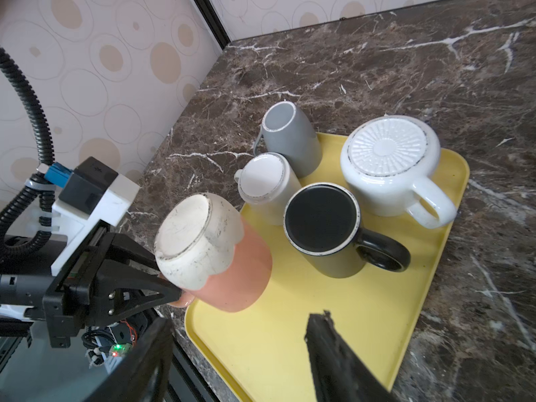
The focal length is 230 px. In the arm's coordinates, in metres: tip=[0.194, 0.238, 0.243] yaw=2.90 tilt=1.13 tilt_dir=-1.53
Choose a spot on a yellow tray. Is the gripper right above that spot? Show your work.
Yellow tray: at (252, 345)
Where the gripper would land: (339, 345)
Offset right in the picture ~ -0.113 m
Offset up in the picture ~ 0.002 m
Picture right, in the arm's axes = (cos(yaw), sin(yaw)) = (cos(2.90), sin(2.90)) = (-0.971, 0.239)
Picture up, in the arm's axes = (-sin(yaw), cos(yaw)) = (-0.239, -0.971)
Move = offset right * picture right + offset up * picture up = -0.113 * (-0.971, 0.239) + 0.002 * (-0.239, -0.971) = (0.109, -0.029) m
Target = tip + move = (0.194, 0.238) + (0.109, -0.029) = (0.303, 0.209) m
Length of the move = sqrt(0.109**2 + (-0.029)**2) = 0.113 m
Lined up (within 0.02 m)? 0.113 >= 0.02, so no
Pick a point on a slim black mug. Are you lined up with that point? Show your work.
Slim black mug: at (326, 233)
Where the gripper would land: (339, 345)
Offset right in the picture ~ 0.026 m (measured parallel to the ground, though from here the point appears left of the landing spot)
Offset up in the picture ~ 0.089 m
Picture right, in the arm's axes = (cos(yaw), sin(yaw)) = (cos(2.90), sin(2.90)) = (-0.971, 0.239)
Picture up, in the arm's axes = (-sin(yaw), cos(yaw)) = (-0.239, -0.971)
Move = offset right * picture right + offset up * picture up = 0.026 * (-0.971, 0.239) + 0.089 * (-0.239, -0.971) = (-0.047, -0.080) m
Target = tip + move = (0.194, 0.238) + (-0.047, -0.080) = (0.147, 0.158) m
Length of the move = sqrt((-0.047)**2 + (-0.080)**2) = 0.093 m
Lined up (within 0.02 m)? 0.093 >= 0.02, so no
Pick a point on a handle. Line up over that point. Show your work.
Handle: at (379, 250)
Where the gripper would land: (339, 345)
Offset right in the picture ~ 0.067 m
Offset up in the picture ~ 0.068 m
Picture right, in the arm's axes = (cos(yaw), sin(yaw)) = (cos(2.90), sin(2.90)) = (-0.971, 0.239)
Picture up, in the arm's axes = (-sin(yaw), cos(yaw)) = (-0.239, -0.971)
Move = offset right * picture right + offset up * picture up = 0.067 * (-0.971, 0.239) + 0.068 * (-0.239, -0.971) = (-0.081, -0.050) m
Target = tip + move = (0.194, 0.238) + (-0.081, -0.050) = (0.113, 0.188) m
Length of the move = sqrt((-0.081)**2 + (-0.050)**2) = 0.095 m
Already lined up (within 0.02 m)? 0.095 >= 0.02, so no
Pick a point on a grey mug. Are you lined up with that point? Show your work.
Grey mug: at (288, 132)
Where the gripper would land: (339, 345)
Offset right in the picture ~ 0.005 m (measured parallel to the ground, though from here the point appears left of the landing spot)
Offset up in the picture ~ 0.235 m
Picture right, in the arm's axes = (cos(yaw), sin(yaw)) = (cos(2.90), sin(2.90)) = (-0.971, 0.239)
Picture up, in the arm's axes = (-sin(yaw), cos(yaw)) = (-0.239, -0.971)
Move = offset right * picture right + offset up * picture up = 0.005 * (-0.971, 0.239) + 0.235 * (-0.239, -0.971) = (-0.061, -0.227) m
Target = tip + move = (0.194, 0.238) + (-0.061, -0.227) = (0.133, 0.011) m
Length of the move = sqrt((-0.061)**2 + (-0.227)**2) = 0.235 m
Lined up (within 0.02 m)? 0.235 >= 0.02, so no
